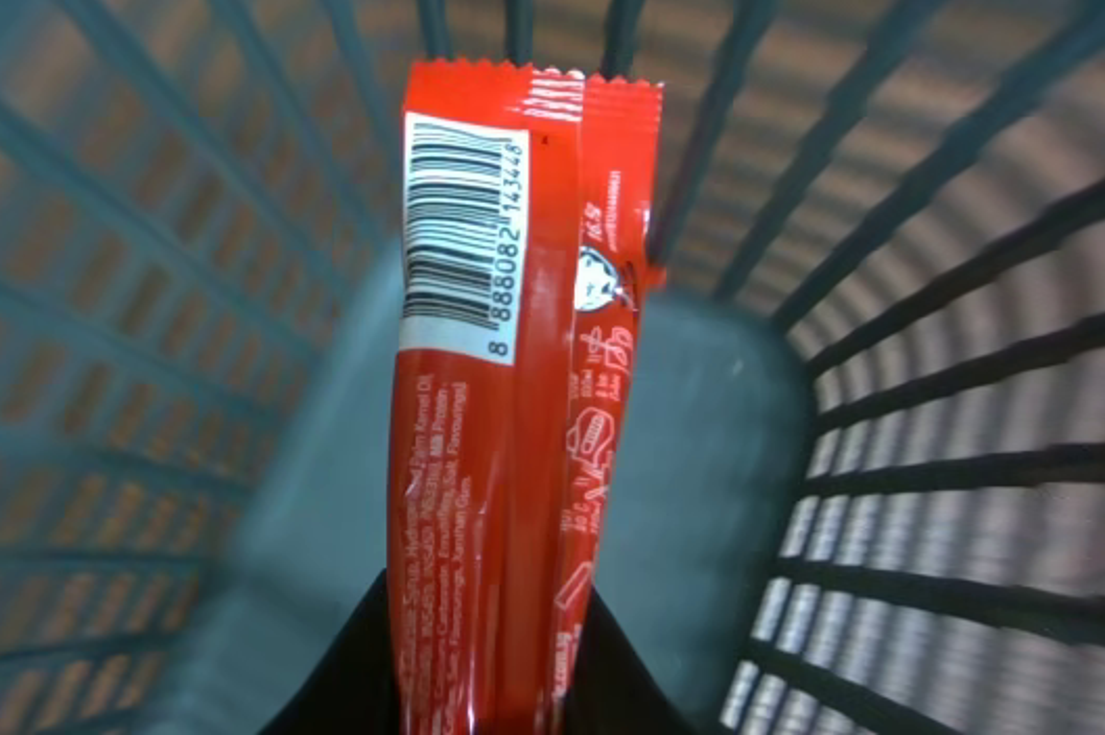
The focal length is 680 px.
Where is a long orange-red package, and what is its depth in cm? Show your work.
Pixel: (533, 276)
Opposite edges: (393, 395), (622, 405)
Apparent span = √((622 - 393)² + (405 - 395)²) = 229 px
Actual span ≈ 2.2 cm
Distance from the camera = focal length × actual span / apparent span = 680 × 2.2 / 229 = 6.5 cm
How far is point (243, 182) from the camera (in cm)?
24.2
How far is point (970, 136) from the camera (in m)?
0.180
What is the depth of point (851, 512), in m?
0.248
